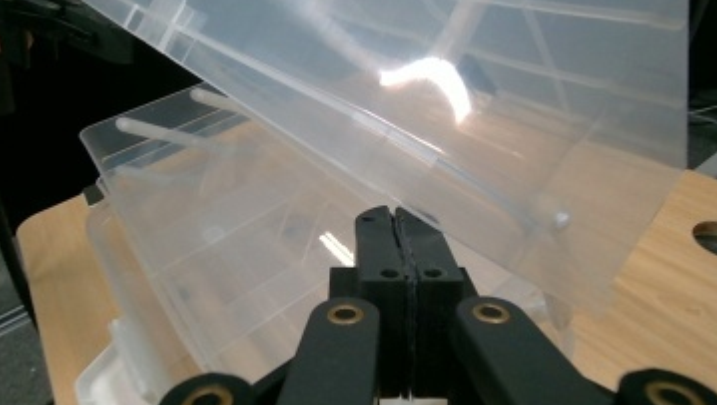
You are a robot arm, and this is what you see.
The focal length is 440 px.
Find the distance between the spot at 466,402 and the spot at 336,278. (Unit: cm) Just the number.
3.5
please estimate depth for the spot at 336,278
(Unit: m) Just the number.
0.091
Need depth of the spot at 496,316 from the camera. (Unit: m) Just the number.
0.070
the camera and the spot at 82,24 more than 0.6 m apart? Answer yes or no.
no
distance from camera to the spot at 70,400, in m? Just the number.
0.330
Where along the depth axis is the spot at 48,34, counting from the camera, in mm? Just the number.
278
